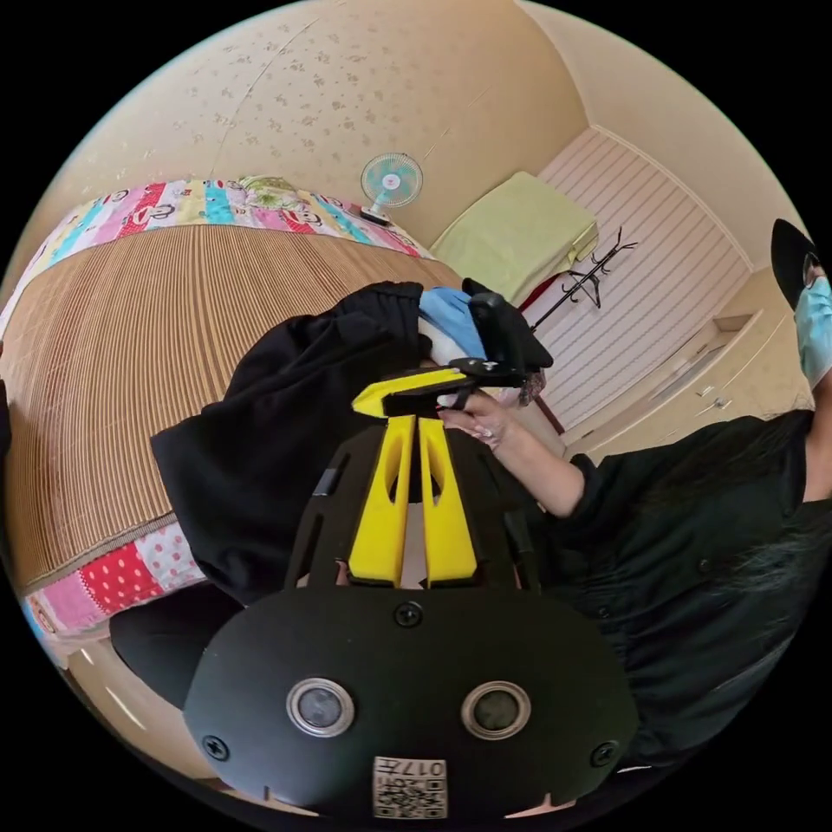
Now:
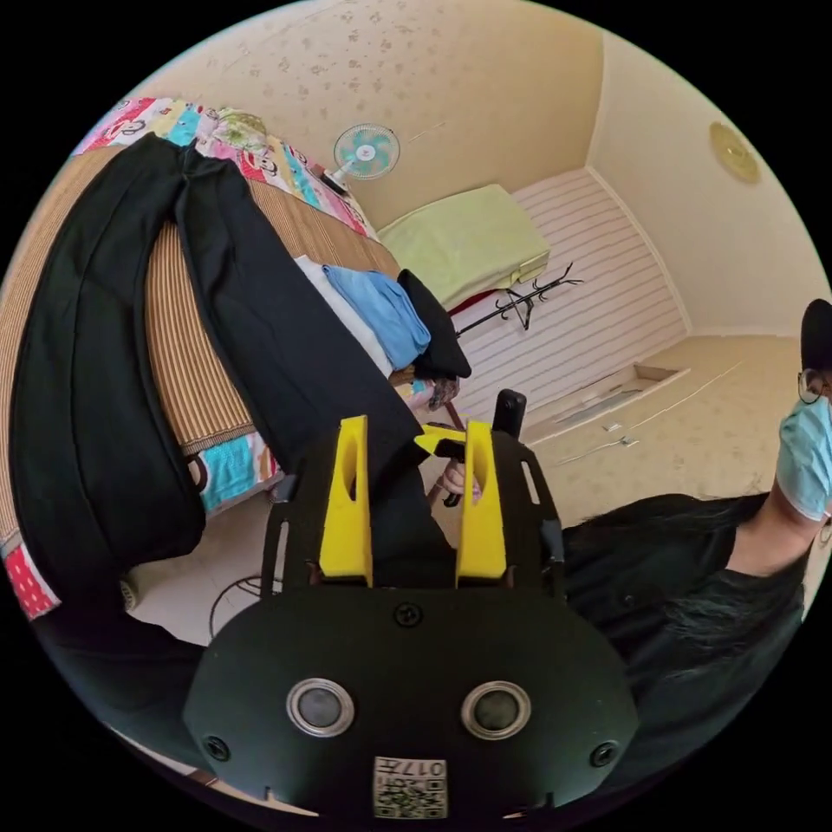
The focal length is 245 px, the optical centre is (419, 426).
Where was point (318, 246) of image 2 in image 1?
[383, 277]
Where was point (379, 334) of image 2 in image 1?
[458, 341]
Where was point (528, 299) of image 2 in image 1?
[591, 276]
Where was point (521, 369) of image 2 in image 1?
[605, 350]
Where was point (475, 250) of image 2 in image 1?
[525, 241]
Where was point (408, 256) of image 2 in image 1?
[465, 264]
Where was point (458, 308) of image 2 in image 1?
[527, 301]
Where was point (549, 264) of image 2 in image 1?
[600, 235]
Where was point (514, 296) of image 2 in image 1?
[577, 276]
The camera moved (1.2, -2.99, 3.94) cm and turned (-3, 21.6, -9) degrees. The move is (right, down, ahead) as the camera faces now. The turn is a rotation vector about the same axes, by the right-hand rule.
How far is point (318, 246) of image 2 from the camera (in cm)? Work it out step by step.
Match in image 1: (383, 277)
Lens distortion: too large to triangulate
Estimated depth ≈ 64.1 cm
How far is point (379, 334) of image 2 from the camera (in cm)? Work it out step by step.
Match in image 1: (458, 341)
Lens distortion: small
Corrected for the turn = (458, 341) rotated by (3, -21.6, 9) degrees = (379, 326)
Parallax in y = 326 - 334 = -8 px, too small to triangulate
Estimated depth ≈ 57.7 cm
